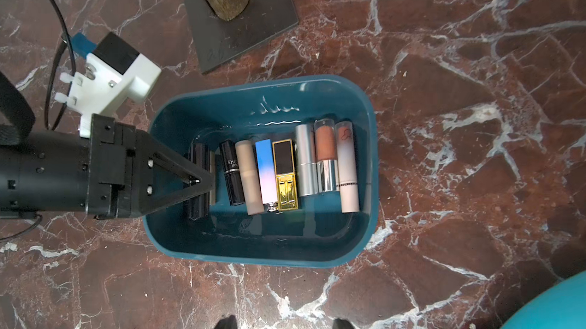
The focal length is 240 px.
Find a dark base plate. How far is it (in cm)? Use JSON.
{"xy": [223, 39], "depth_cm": 32.6}
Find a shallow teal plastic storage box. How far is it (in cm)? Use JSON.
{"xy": [312, 236], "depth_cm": 27.3}
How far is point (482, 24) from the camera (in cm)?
24.7
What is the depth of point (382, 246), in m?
0.257
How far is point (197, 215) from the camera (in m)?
0.299
